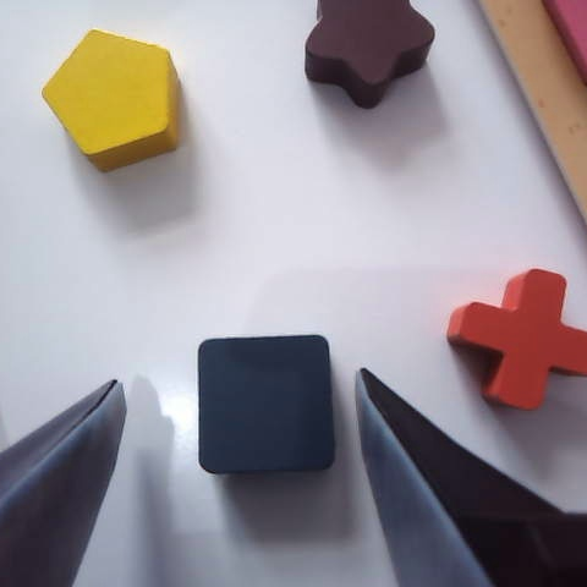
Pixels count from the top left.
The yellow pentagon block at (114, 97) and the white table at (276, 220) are 0.05 m apart.
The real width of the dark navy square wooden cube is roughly 0.03 m.
